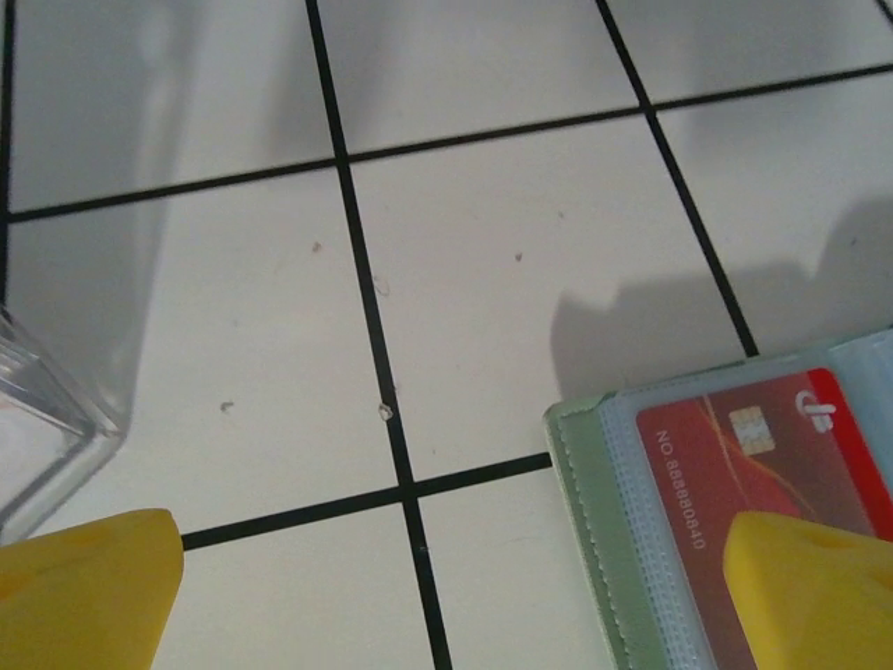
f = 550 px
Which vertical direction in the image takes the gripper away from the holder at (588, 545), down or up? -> Up.
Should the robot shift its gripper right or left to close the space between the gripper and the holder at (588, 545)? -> Right.
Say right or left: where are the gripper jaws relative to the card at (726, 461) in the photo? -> Left.
